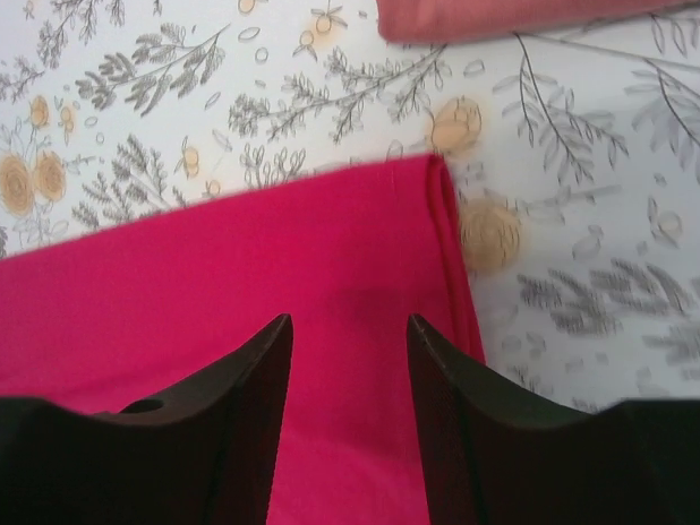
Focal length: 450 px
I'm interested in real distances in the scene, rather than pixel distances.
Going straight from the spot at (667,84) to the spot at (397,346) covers 12.4 centimetres.
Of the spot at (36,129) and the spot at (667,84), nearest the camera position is the spot at (667,84).
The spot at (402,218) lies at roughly 17.0 centimetres from the camera.
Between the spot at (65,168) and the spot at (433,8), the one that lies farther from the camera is the spot at (65,168).
